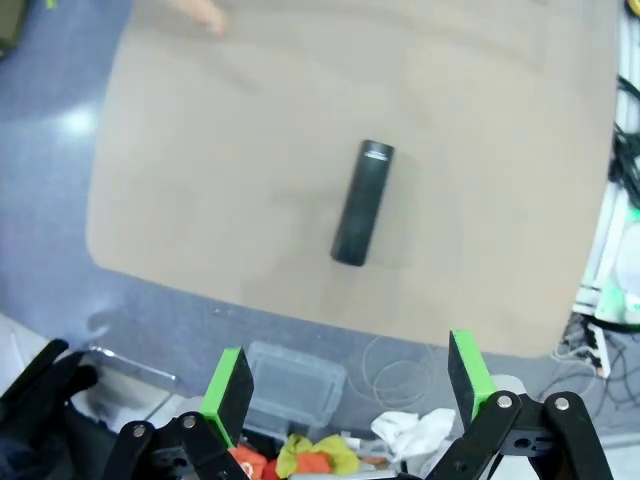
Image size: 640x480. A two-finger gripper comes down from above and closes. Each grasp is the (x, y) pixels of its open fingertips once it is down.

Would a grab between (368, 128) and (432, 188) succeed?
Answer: No

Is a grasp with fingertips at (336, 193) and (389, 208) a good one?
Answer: Yes

